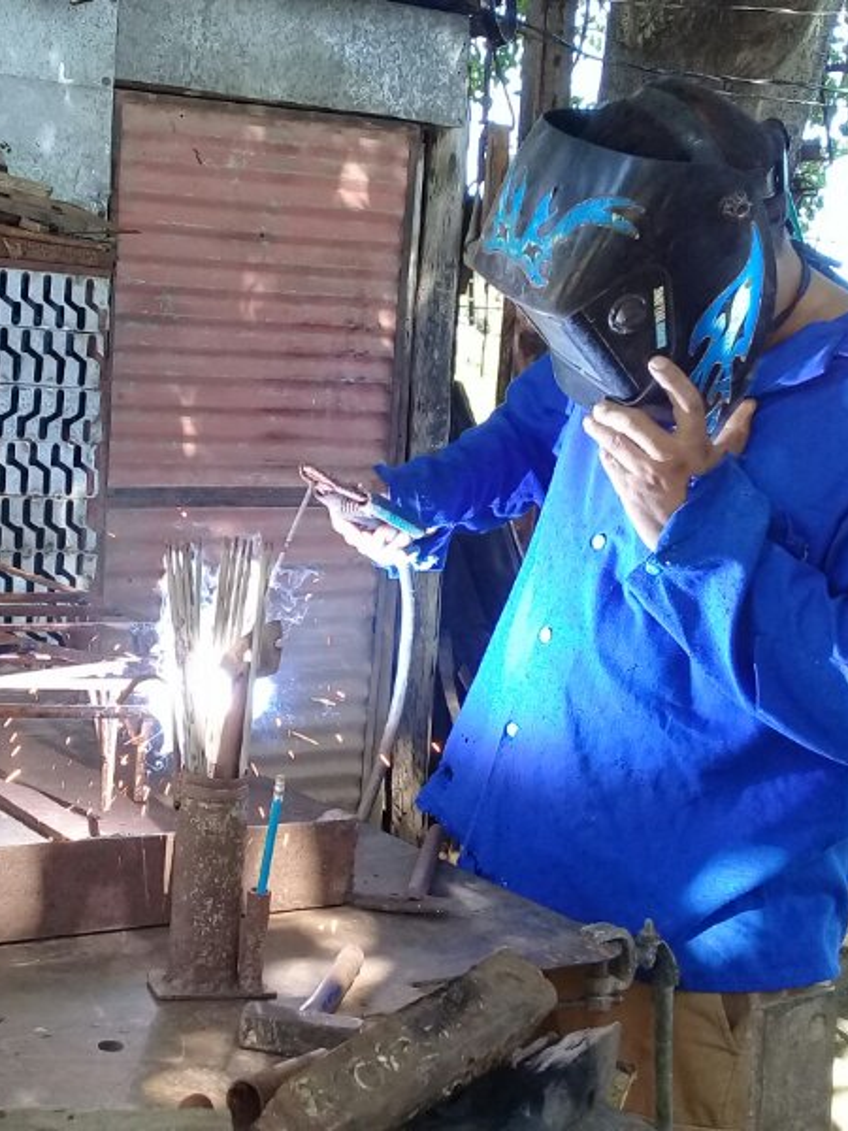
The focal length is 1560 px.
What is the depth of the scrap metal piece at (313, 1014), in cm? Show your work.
Endpoints: (237, 1036), (364, 961)
True size ≈ 20.6 cm
Size in the image = √((364 − 237)² + (1036 − 961)²) = 147 px
Depth = focal length × true size ÷ size in the image = 1560 × 20.6 ÷ 147 = 218.6 cm
